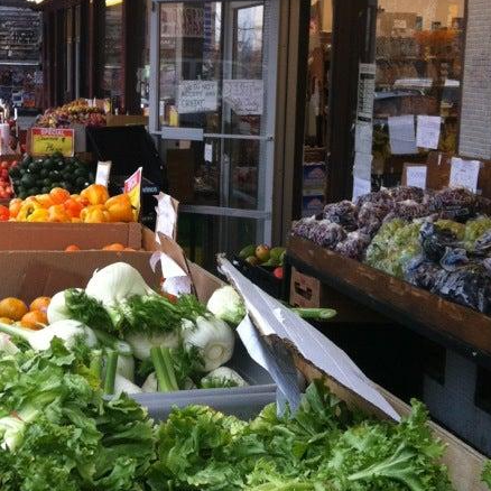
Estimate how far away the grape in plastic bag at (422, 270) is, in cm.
396.9
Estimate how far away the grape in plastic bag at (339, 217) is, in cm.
503.1
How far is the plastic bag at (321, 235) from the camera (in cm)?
495.1
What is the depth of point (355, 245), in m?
4.61
